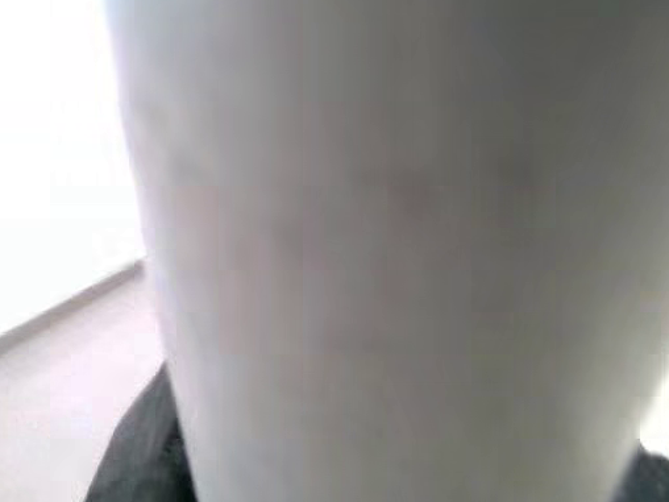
Input: Find the distance between the leg at <395, 236> and the camera.
A) 0.070 m B) 0.022 m C) 0.033 m D) 0.048 m
Output: D) 0.048 m
Input: What distance is pixel <345, 24> from the camera at?
A) 0.019 m B) 0.040 m C) 0.028 m D) 0.058 m
Output: B) 0.040 m
Input: How far is pixel <665, 489> from where the picture was taken?
A) 0.044 m B) 0.065 m
Output: B) 0.065 m
Input: distance from camera to pixel <572, 464>?
A) 0.113 m B) 0.203 m C) 0.035 m D) 0.063 m
Output: D) 0.063 m
Input: Given 0.028 m, is pixel <270, 477> nearer the camera than that?
A) Yes B) No
Output: B) No
